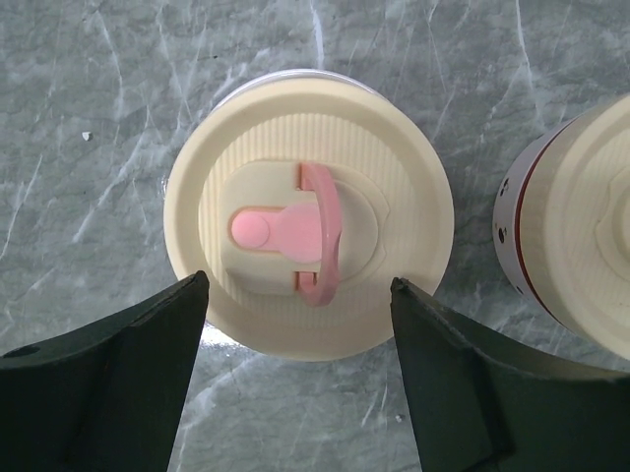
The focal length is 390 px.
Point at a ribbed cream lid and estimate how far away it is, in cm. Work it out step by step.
Position in the image: (574, 235)
Edge pixels: (574, 122), (574, 330)
Apparent size = 330 - 122 = 208 px
Real size ~ 8.6 cm
Distance from the camera = focal length * real size / apparent size = 390 * 8.6 / 208 = 16.1 cm
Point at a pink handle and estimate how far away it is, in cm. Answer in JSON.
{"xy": [316, 287], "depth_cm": 15.0}
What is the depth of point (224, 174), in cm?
15.8
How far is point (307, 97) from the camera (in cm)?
14.5
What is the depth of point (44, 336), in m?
0.251
